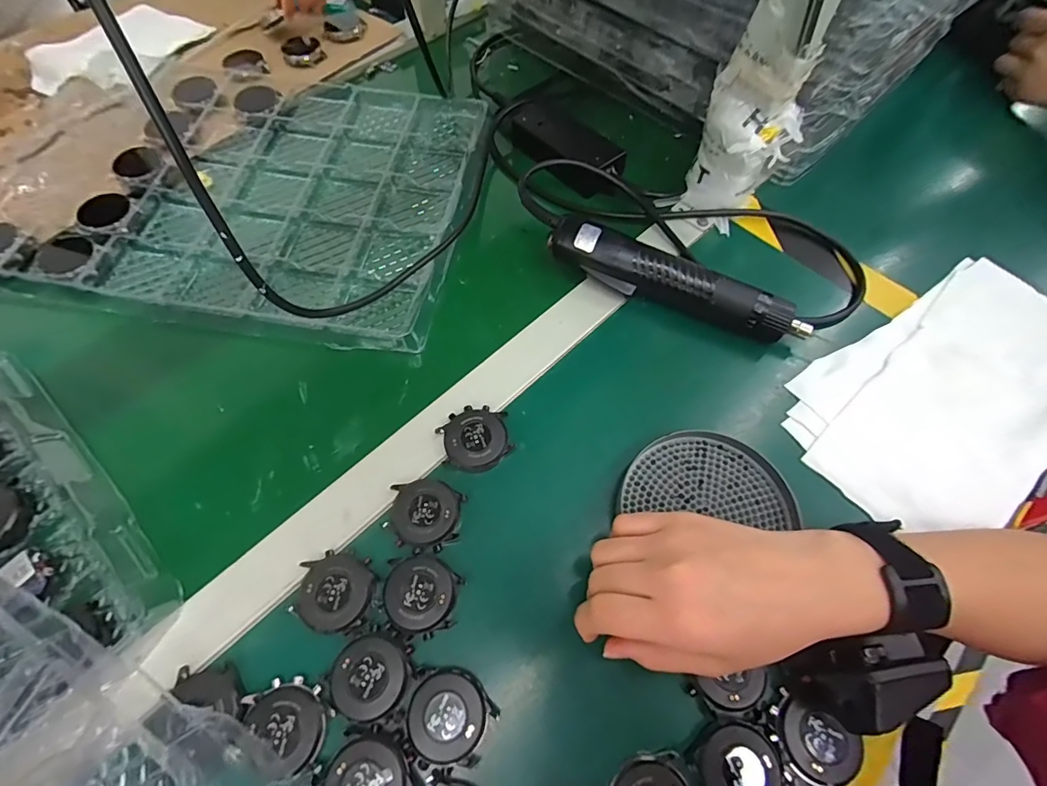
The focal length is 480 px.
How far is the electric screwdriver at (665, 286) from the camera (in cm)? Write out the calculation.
Edges: (551, 230), (809, 335)
True size across the view ≈ 22.7 cm
Size in the image = sqrt((809 - 551)^2 + (335 - 230)^2) = 279 px
Depth = focal length * true size / size in the image = 480 * 22.7 / 279 = 39.1 cm
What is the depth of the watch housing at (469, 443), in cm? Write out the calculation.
Edges: (435, 432), (508, 432)
True size across the view ≈ 5.2 cm
Size in the image = 508 - 435 = 73 px
Depth = focal length * true size / size in the image = 480 * 5.2 / 73 = 34.2 cm
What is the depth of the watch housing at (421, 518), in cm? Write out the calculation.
Edges: (387, 514), (461, 514)
True size across the view ≈ 4.9 cm
Size in the image = 461 - 387 = 74 px
Depth = focal length * true size / size in the image = 480 * 4.9 / 74 = 31.8 cm
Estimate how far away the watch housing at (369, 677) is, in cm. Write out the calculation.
Edges: (370, 633), (370, 723)
True size across the view ≈ 5.1 cm
Size in the image = 723 - 633 = 90 px
Depth = focal length * true size / size in the image = 480 * 5.1 / 90 = 27.2 cm
